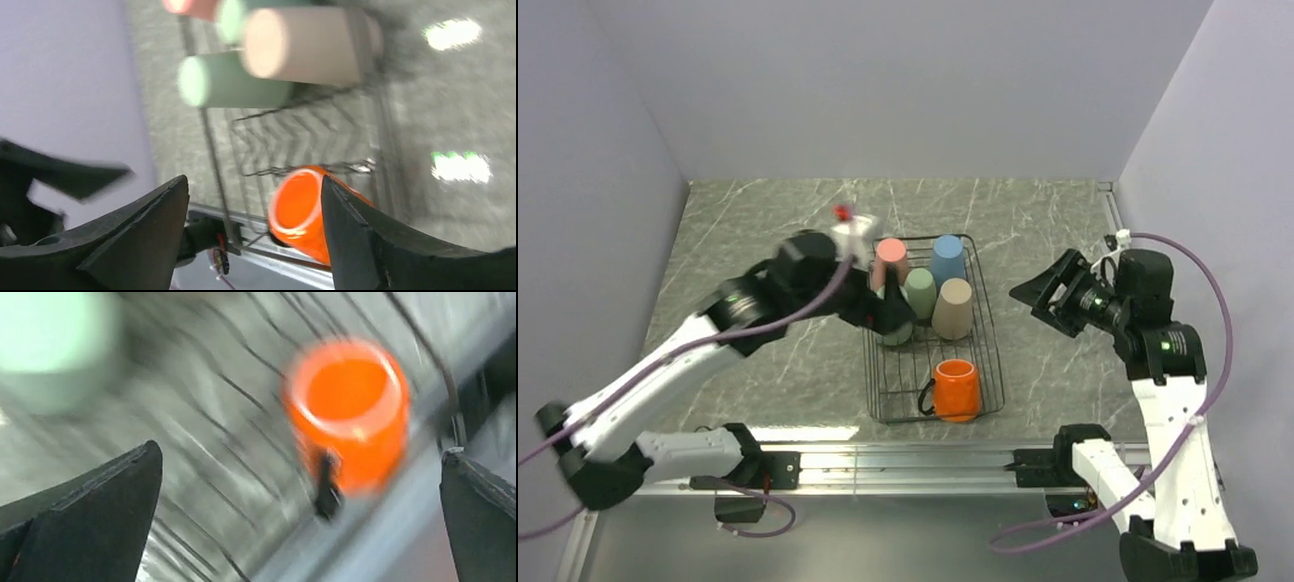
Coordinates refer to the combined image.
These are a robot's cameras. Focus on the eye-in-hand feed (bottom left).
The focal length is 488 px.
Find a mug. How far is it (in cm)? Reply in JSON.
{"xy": [347, 402], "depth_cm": 33.5}
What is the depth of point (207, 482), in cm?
41.7
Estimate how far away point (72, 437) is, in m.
0.374
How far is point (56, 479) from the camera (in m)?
0.367
